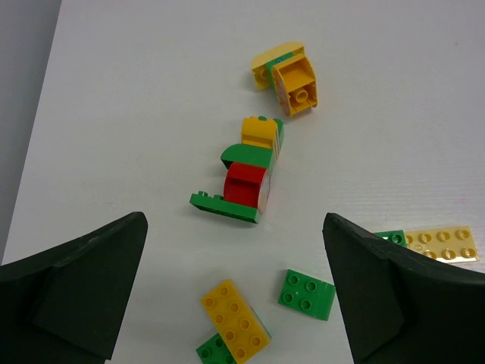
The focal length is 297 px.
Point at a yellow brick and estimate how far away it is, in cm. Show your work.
Position in the image: (235, 319)
Opposite edges: (218, 332), (253, 309)
Size in pixels = sqrt((253 - 218)^2 + (332 - 309)^2) = 42 px
Actual size ≈ 3.5 cm
Depth = focal length * actual size / size in pixels = 297 * 3.5 / 42 = 24.8 cm
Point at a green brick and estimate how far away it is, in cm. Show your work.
Position in the image: (305, 291)
Opposite edges: (281, 286), (331, 304)
Size in pixels = sqrt((331 - 281)^2 + (304 - 286)^2) = 53 px
Actual size ≈ 4.7 cm
Depth = focal length * actual size / size in pixels = 297 * 4.7 / 53 = 26.3 cm
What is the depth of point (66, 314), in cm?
8.5
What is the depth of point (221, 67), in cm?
37.2
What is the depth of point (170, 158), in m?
0.344
